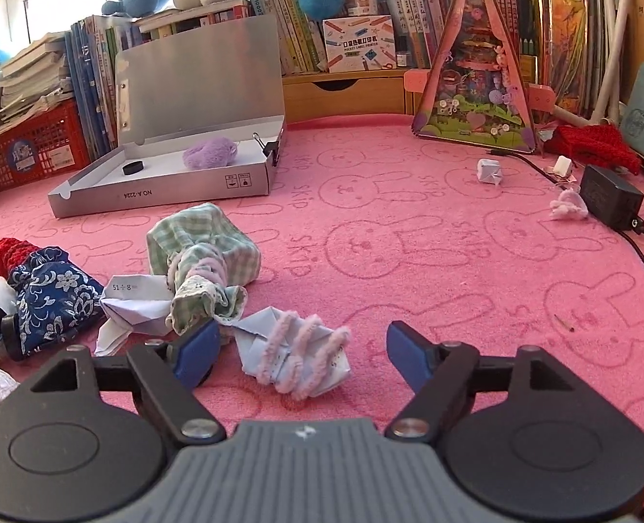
1. Is the spot at <594, 122> further back in the scene than the spot at <276, 198>?
Yes.
2. Estimate how far from the lens the spot at <405, 51> is. I need it in cm. Digits only.
52.0
3. Estimate the distance from the camera to the spot at <536, 367>. I need it in cm. Digits only.
7.8
